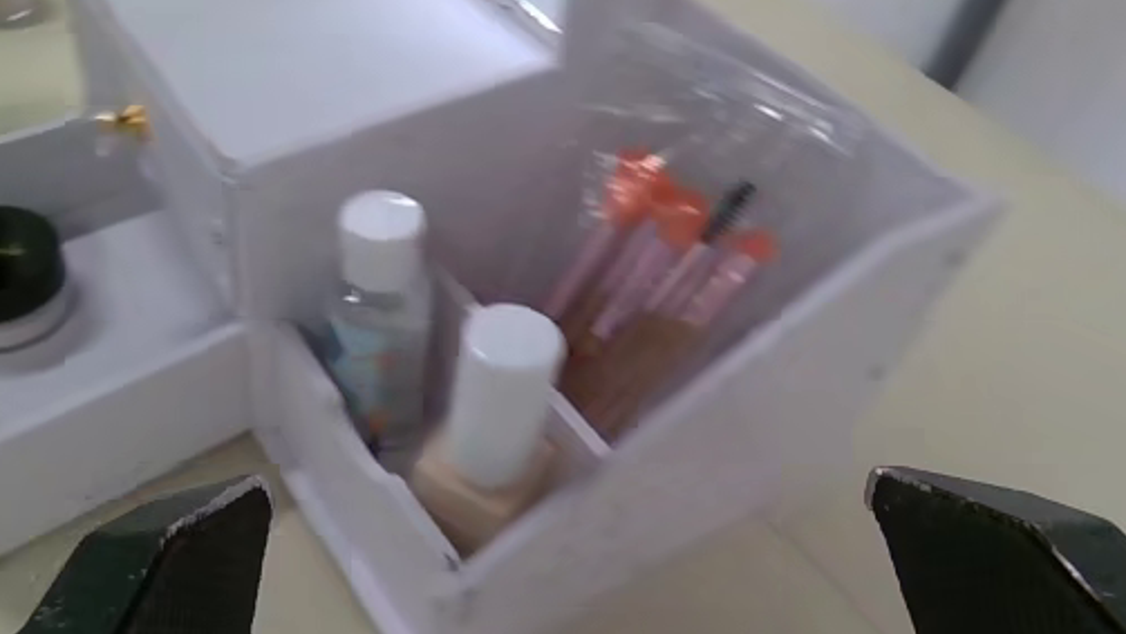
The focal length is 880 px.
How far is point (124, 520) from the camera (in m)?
0.077
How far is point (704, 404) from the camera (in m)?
0.230
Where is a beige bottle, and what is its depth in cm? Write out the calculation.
Location: (482, 471)
Edges: (449, 415), (554, 452)
Apparent size = sqrt((554 - 449)**2 + (452 - 415)**2) = 111 px
Real size ~ 3.0 cm
Depth = focal length * real size / apparent size = 880 * 3.0 / 111 = 23.8 cm
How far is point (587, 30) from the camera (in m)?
0.270
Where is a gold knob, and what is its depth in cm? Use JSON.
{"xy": [128, 119], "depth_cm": 28.9}
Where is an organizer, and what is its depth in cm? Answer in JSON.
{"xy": [307, 52], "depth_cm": 27.9}
